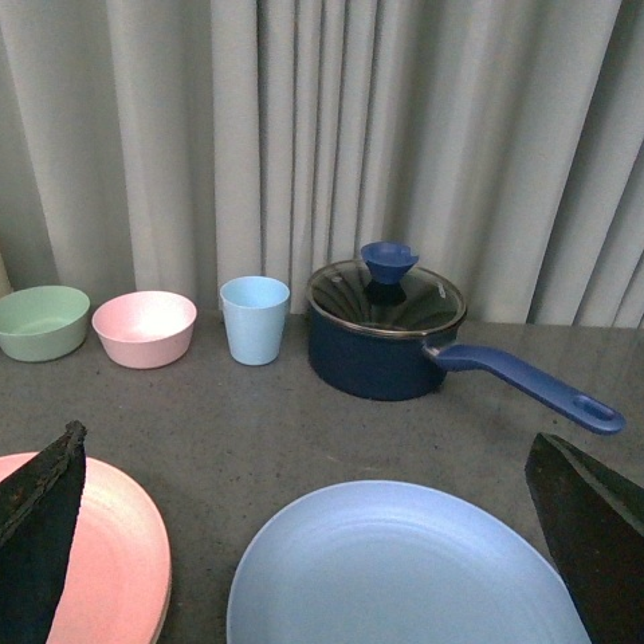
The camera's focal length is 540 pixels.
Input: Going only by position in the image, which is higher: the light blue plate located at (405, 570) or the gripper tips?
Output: the gripper tips
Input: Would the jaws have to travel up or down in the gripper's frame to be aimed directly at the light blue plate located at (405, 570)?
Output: down
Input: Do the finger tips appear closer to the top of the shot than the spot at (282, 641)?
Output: yes
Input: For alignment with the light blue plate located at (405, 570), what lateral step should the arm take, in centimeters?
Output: 9.7 right
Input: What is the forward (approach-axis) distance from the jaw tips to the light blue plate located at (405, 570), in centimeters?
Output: 16.5
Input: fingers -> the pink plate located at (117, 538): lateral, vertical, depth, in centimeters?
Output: 11.1 left / 25.7 down / 18.2 forward
